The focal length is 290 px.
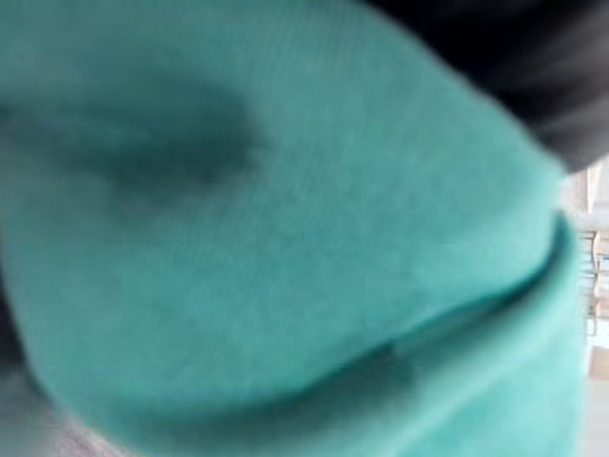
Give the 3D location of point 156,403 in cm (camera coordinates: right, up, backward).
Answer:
(-3.0, -3.2, -5.6)

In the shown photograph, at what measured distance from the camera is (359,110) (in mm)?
47

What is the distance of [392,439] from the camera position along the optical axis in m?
0.055

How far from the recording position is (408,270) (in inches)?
2.18

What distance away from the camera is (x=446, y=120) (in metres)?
0.048

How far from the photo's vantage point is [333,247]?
5.2cm

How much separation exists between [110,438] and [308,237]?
0.057 meters

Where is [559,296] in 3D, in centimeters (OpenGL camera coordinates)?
(5.4, -1.3, -6.3)

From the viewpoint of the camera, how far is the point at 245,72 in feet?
0.145

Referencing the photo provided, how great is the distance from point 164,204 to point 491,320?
0.067 meters

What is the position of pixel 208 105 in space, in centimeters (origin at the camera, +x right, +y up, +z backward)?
(-1.7, 2.1, -4.6)

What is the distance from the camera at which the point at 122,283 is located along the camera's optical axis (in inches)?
1.96

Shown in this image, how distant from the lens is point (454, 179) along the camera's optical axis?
53mm

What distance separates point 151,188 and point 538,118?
0.072 metres

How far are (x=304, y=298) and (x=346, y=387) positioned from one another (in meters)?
0.020

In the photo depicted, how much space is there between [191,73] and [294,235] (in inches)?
1.18

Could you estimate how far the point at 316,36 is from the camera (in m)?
0.043

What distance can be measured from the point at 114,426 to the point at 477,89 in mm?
92
